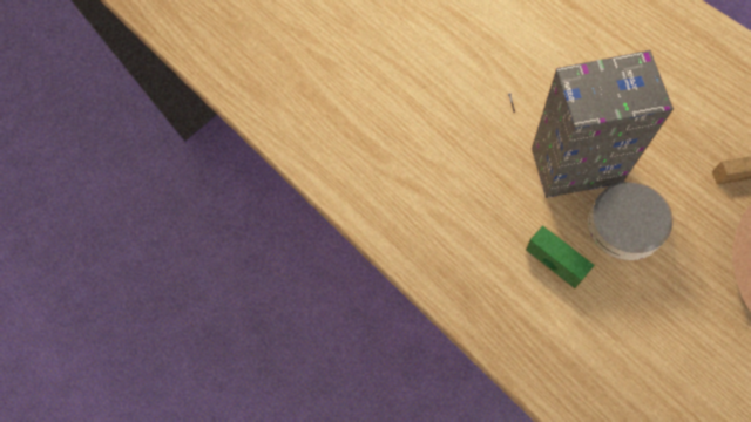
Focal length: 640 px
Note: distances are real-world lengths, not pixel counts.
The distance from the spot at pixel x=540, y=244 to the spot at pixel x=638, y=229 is 4 inches.
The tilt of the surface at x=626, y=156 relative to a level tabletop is 90°.
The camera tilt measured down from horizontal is 69°.
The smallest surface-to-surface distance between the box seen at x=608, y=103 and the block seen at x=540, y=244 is 2 inches.
